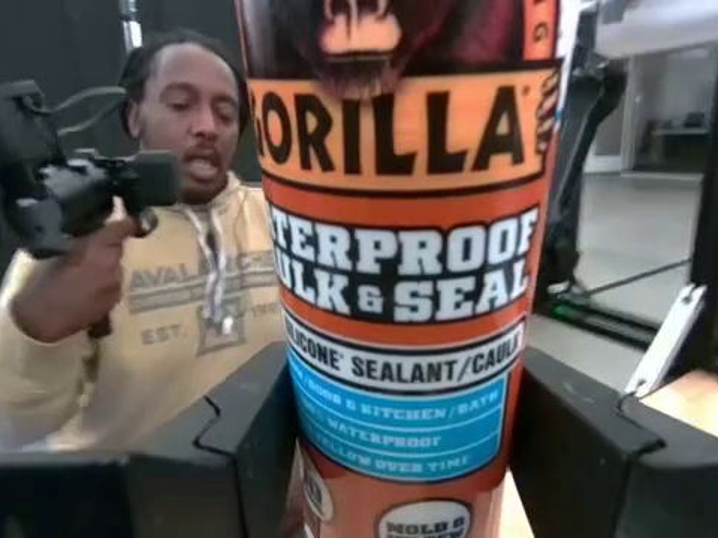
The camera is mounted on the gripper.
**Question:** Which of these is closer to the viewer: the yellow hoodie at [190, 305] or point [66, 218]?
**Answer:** point [66, 218]

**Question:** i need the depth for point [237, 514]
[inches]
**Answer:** ~2.4 inches

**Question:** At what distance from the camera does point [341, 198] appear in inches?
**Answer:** ~2.5 inches

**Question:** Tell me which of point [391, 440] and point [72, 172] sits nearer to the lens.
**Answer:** point [391, 440]

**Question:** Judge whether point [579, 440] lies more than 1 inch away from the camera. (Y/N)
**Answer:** Y

